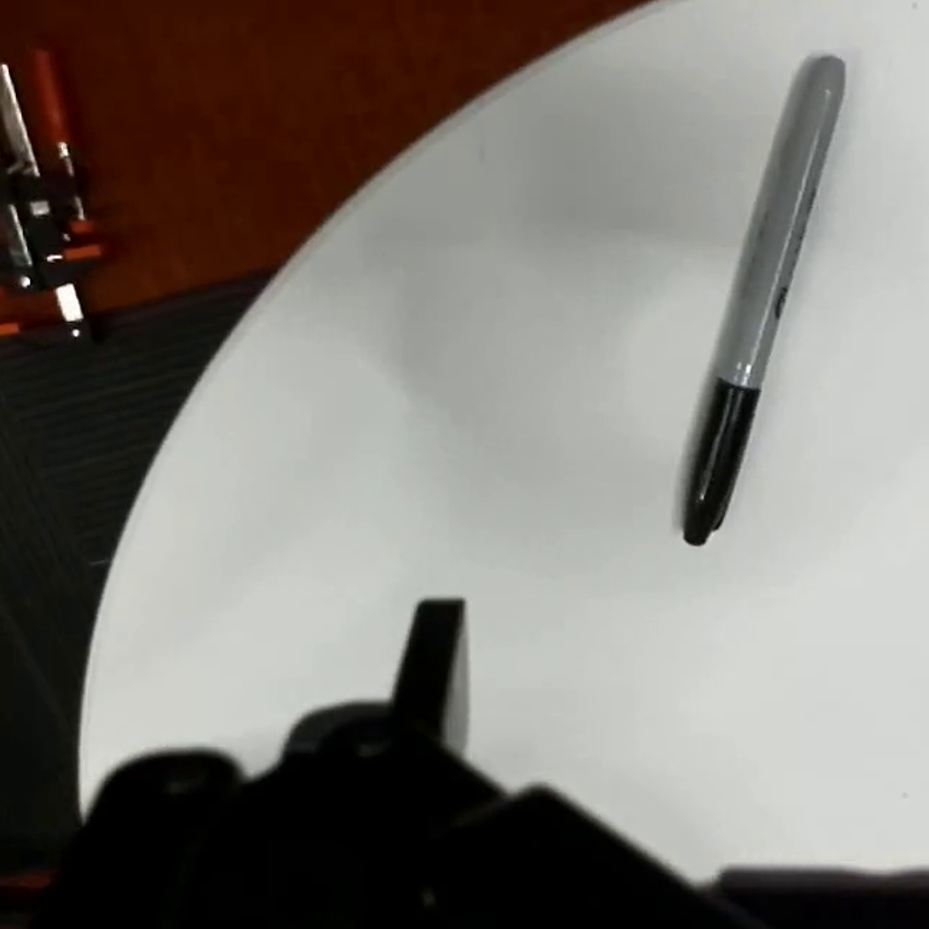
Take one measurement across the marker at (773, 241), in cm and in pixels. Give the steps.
Physical span ≈ 13.4 cm
Opposite edges: (690, 542), (825, 57)
Span in the image = √((825 − 690)² + (542 − 57)²) = 503 px
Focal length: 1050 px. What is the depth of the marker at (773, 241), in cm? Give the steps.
Depth = focal length × physical span ÷ span in the image = 1050 × 13.4 ÷ 503 = 28.0 cm
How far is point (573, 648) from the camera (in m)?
0.336
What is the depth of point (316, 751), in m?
0.113
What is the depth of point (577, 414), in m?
0.304
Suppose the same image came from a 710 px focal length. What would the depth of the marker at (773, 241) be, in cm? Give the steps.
Depth = focal length × physical span ÷ span in the image = 710 × 13.4 ÷ 503 = 18.9 cm
